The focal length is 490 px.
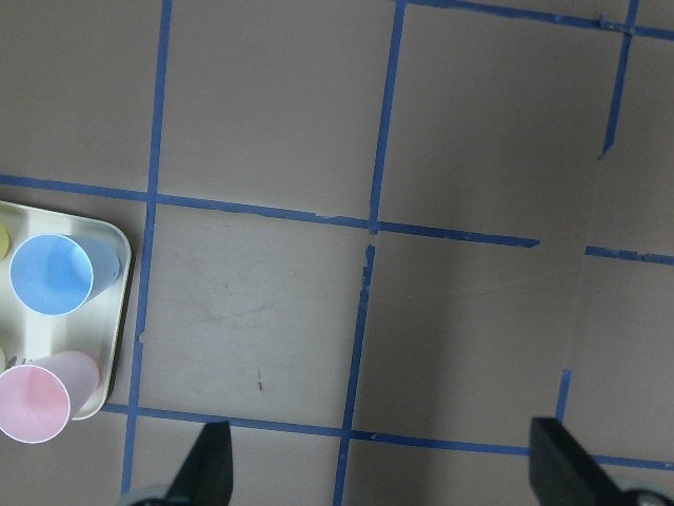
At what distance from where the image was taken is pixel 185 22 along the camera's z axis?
50.2cm

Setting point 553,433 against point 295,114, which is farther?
point 295,114

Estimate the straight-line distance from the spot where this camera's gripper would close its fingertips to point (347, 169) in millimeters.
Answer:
392

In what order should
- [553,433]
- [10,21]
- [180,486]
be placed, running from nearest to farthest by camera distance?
[180,486]
[553,433]
[10,21]

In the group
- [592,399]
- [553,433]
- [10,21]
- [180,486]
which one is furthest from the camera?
[592,399]

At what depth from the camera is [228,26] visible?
503 millimetres

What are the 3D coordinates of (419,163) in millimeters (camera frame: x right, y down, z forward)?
(85, -97, 523)

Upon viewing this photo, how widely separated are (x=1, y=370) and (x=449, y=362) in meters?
0.485

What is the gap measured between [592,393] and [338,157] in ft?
1.286

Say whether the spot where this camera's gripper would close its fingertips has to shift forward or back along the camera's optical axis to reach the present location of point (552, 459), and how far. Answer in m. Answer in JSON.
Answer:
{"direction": "back", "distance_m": 0.030}

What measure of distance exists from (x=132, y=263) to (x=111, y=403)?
0.161 metres

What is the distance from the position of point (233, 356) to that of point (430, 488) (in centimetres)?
27.3

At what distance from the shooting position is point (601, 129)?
0.524 m

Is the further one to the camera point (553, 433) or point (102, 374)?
point (102, 374)

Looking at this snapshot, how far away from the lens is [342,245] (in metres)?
0.531

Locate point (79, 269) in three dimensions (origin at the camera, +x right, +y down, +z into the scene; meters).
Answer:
(-0.274, 0.015, 0.514)

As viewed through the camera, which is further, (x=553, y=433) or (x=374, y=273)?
(x=374, y=273)

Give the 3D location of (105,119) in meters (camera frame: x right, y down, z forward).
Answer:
(-0.245, -0.141, 0.510)

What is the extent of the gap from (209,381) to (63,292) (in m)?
0.176

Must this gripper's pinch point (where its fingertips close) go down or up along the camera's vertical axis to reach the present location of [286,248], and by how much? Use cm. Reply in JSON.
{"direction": "up", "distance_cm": 6.5}

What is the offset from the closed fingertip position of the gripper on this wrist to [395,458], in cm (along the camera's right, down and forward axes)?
(5.1, 17.5, 39.9)

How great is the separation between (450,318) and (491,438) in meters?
0.149

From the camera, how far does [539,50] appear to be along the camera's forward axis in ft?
1.682

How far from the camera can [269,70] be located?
20.04 inches

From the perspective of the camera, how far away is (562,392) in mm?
556

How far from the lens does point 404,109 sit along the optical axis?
0.516 metres

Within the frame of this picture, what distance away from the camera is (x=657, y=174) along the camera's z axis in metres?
0.531
